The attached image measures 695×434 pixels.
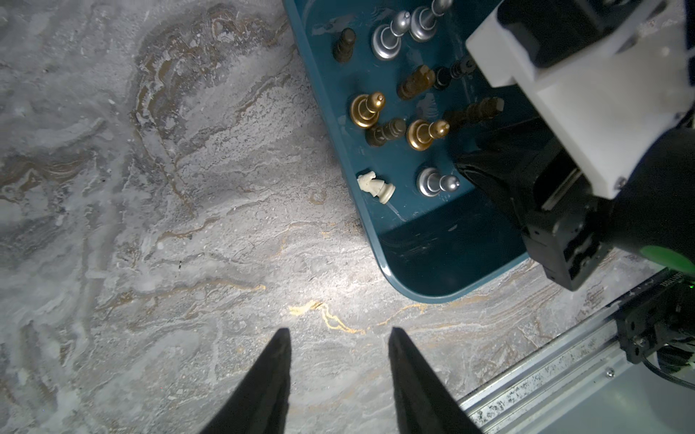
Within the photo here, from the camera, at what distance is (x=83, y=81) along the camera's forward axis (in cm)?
16.1

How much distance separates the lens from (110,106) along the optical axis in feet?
0.542

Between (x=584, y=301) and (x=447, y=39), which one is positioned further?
(x=584, y=301)

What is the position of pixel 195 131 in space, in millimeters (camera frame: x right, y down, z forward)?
(-108, -50, 178)

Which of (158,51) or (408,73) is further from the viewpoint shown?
(408,73)

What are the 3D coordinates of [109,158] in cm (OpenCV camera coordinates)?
(-16.2, -3.0, 16.8)

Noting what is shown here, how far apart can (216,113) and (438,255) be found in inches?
8.09

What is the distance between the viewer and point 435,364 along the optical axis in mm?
247

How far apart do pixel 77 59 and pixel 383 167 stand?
22.4 cm

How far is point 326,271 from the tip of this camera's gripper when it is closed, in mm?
117

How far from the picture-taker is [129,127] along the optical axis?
0.554ft

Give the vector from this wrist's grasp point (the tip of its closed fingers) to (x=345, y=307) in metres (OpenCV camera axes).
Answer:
(0.003, 0.036, 0.123)

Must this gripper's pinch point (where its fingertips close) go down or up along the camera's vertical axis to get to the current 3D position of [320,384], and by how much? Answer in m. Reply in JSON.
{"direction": "down", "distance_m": 0.103}

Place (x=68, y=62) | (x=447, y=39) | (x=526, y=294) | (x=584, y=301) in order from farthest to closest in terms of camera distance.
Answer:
(x=584, y=301), (x=526, y=294), (x=447, y=39), (x=68, y=62)

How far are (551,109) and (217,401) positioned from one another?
292 mm

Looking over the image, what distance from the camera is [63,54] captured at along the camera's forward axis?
0.157 metres

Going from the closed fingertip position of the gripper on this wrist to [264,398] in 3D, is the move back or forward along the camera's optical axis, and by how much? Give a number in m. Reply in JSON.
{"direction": "back", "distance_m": 0.030}

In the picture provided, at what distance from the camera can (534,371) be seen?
10.90 inches

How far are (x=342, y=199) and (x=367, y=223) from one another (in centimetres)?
6.6

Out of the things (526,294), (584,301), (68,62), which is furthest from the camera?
(584,301)

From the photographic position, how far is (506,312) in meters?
0.261

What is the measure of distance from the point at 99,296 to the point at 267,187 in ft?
0.458

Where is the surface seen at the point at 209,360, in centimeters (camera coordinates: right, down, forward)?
(-10.8, 11.9, 19.7)

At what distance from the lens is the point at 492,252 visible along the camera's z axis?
18.5 cm

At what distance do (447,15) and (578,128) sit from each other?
0.514 feet

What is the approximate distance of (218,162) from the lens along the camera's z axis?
0.183m
